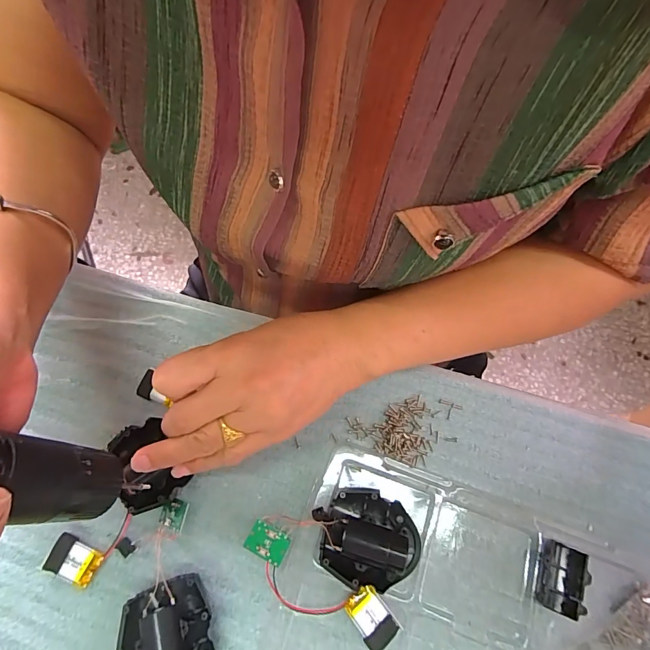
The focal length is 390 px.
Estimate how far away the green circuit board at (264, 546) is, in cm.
24.5
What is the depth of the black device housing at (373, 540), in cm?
24.1
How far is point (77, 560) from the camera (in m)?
0.24
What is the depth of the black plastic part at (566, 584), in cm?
23.9
